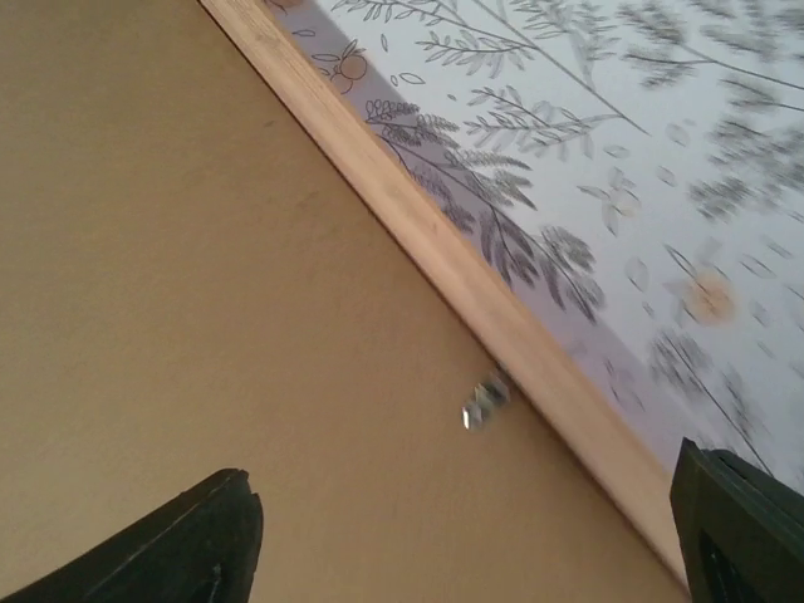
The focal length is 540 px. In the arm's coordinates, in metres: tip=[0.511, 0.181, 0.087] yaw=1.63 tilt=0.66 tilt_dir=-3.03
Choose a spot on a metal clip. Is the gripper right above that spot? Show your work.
Metal clip: at (489, 396)
Where the gripper would land: (478, 468)
Offset right in the picture ≈ 0.003 m
Offset up in the picture ≈ 0.022 m
Picture right, in the arm's axes = (cos(yaw), sin(yaw)) = (cos(1.63), sin(1.63)) = (-0.059, 0.998)
Picture up, in the arm's axes = (-sin(yaw), cos(yaw)) = (-0.998, -0.059)
Move = offset right × picture right + offset up × picture up = 0.003 × (-0.059, 0.998) + 0.022 × (-0.998, -0.059) = (-0.022, 0.002) m
Goal = tip + move = (0.511, 0.181) + (-0.022, 0.002) = (0.489, 0.183) m
Distance to move = √((-0.022)² + 0.002²) = 0.022 m
Lined up (within 0.02 m)? 0.022 ≥ 0.02, so no
